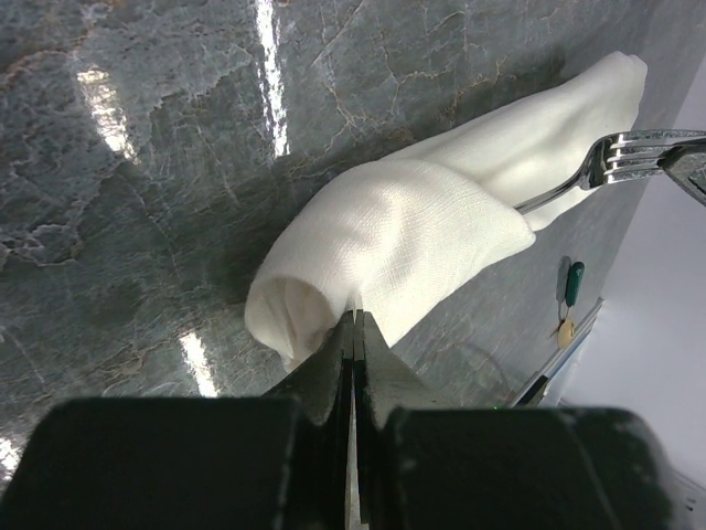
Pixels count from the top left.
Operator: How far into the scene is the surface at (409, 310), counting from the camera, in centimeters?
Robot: It's roughly 16.0 centimeters from the lens.
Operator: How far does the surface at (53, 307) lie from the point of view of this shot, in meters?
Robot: 0.102 meters.
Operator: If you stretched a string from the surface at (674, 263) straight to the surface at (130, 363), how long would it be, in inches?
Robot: It's about 28.7 inches.
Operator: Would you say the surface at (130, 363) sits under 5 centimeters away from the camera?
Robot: nope
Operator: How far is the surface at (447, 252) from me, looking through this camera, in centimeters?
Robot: Somewhere near 16.0 centimeters.
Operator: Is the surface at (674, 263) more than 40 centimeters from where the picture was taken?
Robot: yep
